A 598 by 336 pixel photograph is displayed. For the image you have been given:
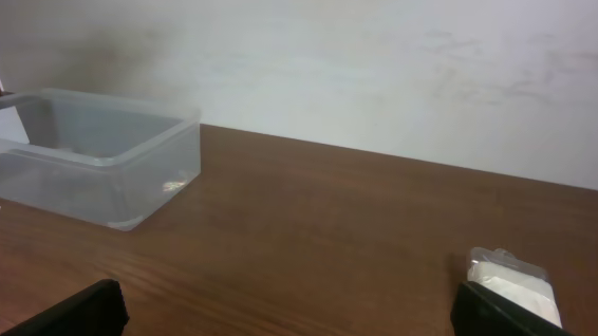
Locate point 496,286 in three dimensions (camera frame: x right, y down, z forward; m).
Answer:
(0.168, 0.102, 0.296)

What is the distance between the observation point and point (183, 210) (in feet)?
1.430

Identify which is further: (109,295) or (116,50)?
(116,50)

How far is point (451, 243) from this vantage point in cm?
40.6

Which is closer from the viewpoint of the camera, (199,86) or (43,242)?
(43,242)

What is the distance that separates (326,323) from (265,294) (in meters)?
0.063

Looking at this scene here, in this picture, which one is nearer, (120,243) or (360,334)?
(360,334)

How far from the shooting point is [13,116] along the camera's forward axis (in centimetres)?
51.9

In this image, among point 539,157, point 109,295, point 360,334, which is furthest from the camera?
point 539,157

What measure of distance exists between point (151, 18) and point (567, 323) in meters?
0.777

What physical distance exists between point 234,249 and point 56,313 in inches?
12.25

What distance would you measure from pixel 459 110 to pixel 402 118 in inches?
3.48

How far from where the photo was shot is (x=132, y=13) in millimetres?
680

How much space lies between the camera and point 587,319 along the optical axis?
316mm

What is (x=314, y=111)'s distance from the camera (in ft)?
2.102

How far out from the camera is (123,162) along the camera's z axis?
0.348 metres

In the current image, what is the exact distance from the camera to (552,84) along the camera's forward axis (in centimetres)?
50.5

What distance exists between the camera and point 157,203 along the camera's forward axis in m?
0.431

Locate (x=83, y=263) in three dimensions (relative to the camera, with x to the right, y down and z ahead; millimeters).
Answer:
(-222, 99, 342)

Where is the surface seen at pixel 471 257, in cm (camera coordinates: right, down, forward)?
(16.9, 8.8, 34.1)

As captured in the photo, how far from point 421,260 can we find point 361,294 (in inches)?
3.50

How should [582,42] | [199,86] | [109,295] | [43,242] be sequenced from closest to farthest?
[109,295] → [43,242] → [582,42] → [199,86]

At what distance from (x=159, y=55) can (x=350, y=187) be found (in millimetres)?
488
